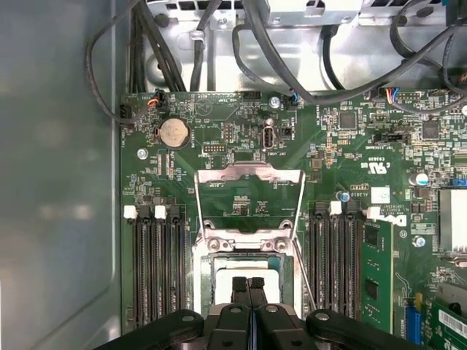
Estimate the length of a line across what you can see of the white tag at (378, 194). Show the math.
True size ≈ 1.3 cm
Edges: (371, 194), (390, 194)
Size in pixels = 390 − 371 = 19 px
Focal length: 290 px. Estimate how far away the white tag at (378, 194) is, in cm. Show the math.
Depth = focal length × true size ÷ size in pixels = 290 × 1.3 ÷ 19 = 19.8 cm
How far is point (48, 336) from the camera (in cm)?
13.2
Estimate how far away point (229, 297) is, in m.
0.194
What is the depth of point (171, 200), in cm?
20.6
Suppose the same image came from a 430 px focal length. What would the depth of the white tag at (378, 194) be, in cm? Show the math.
Depth = focal length × true size ÷ size in pixels = 430 × 1.3 ÷ 19 = 29.4 cm
